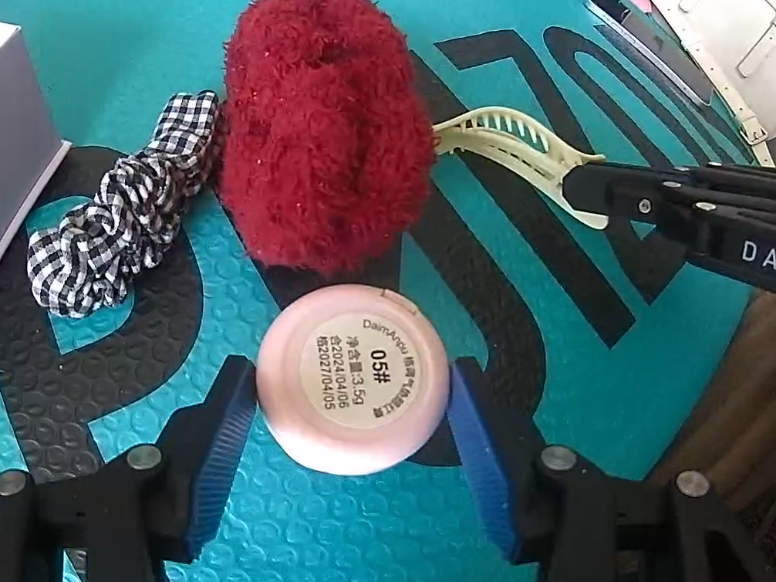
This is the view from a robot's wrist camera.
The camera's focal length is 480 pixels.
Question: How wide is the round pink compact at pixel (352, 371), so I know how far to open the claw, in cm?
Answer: Something like 4.7 centimetres.

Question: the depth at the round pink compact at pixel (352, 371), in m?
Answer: Maybe 0.112 metres.

